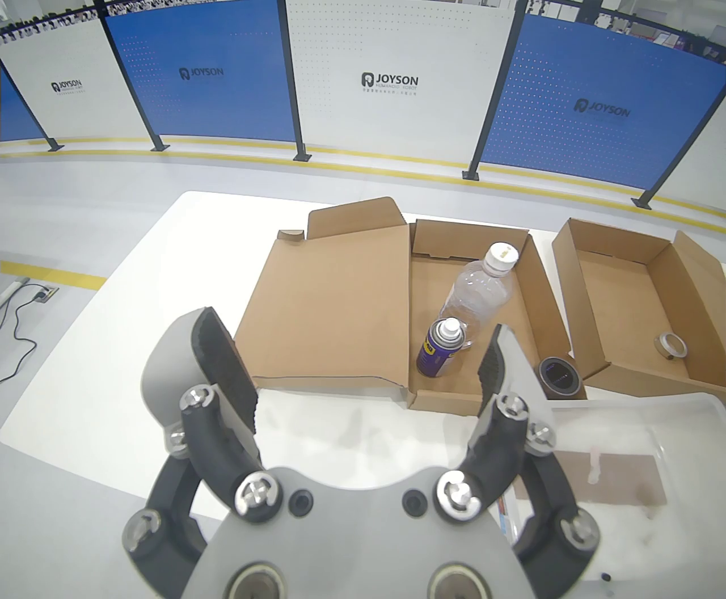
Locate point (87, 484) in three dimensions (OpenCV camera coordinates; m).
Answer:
(-0.987, 0.629, 0.895)

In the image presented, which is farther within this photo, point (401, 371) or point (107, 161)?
point (107, 161)

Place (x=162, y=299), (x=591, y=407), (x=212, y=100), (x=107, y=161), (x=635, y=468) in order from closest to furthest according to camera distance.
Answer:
(x=591, y=407)
(x=635, y=468)
(x=162, y=299)
(x=212, y=100)
(x=107, y=161)

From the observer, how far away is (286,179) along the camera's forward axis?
2.22m

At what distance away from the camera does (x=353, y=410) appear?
14.60 inches

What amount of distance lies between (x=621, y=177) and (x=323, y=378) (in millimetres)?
3003

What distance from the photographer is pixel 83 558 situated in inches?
29.90

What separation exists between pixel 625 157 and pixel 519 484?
2.81 meters

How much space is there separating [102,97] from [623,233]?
12.688ft

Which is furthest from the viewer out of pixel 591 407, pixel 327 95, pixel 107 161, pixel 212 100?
pixel 107 161

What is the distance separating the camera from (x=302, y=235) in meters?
0.54

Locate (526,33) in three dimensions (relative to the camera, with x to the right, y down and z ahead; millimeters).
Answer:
(1031, -1709, 1503)

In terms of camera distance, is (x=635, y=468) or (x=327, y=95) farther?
(x=327, y=95)

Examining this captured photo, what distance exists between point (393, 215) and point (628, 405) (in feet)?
1.38

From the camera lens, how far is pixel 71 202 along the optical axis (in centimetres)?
206.7

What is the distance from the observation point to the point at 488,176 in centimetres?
224.2

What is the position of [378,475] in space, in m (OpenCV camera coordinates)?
(0.025, 0.199, 0.326)

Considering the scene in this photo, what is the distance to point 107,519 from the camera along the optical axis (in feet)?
2.75

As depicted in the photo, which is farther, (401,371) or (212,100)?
(212,100)

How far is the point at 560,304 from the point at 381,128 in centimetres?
222.5

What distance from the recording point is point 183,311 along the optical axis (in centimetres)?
46.1

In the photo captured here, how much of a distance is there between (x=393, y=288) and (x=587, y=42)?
2347mm

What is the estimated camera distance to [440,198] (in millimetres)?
2070
